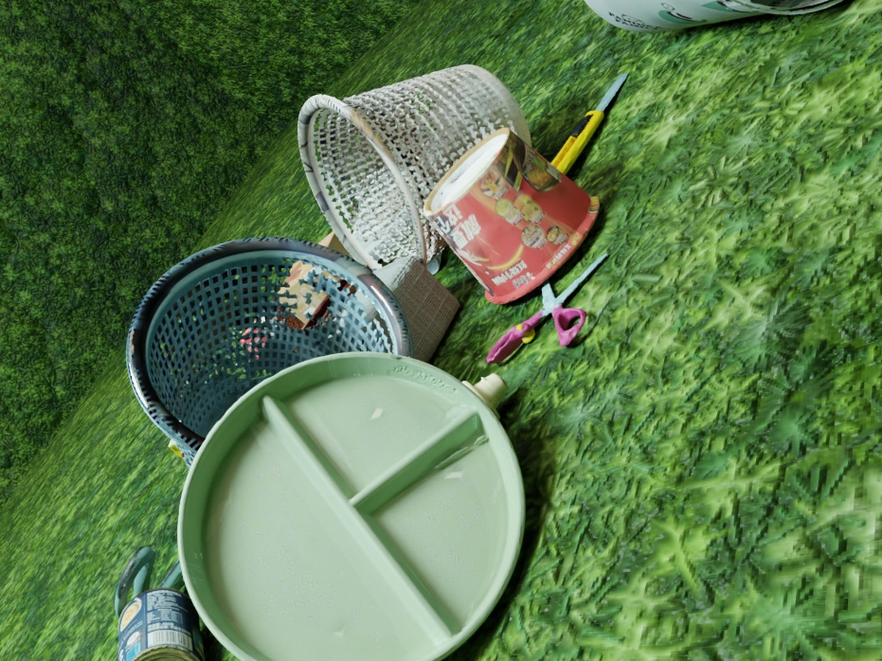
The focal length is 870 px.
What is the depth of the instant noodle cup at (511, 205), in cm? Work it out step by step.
Edges: (491, 302), (597, 197)
Actual span parallel to the image plane ≈ 13.7 cm
Span in the image = √((597 - 491)² + (302 - 197)²) = 149 px
Depth = focal length · actual span / span in the image = 870 · 13.7 / 149 = 80.0 cm
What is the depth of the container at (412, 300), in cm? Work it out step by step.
Edges: (372, 272), (446, 333)
Actual span parallel to the image plane ≈ 9.6 cm
Span in the image = √((446 - 372)² + (333 - 272)²) = 96 px
Depth = focal length · actual span / span in the image = 870 · 9.6 / 96 = 87.0 cm
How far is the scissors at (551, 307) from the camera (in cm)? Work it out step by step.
Edges: (487, 362), (608, 254)
Actual span parallel to the image plane ≈ 13.3 cm
Span in the image = √((608 - 487)² + (362 - 254)²) = 162 px
Depth = focal length · actual span / span in the image = 870 · 13.3 / 162 = 71.4 cm
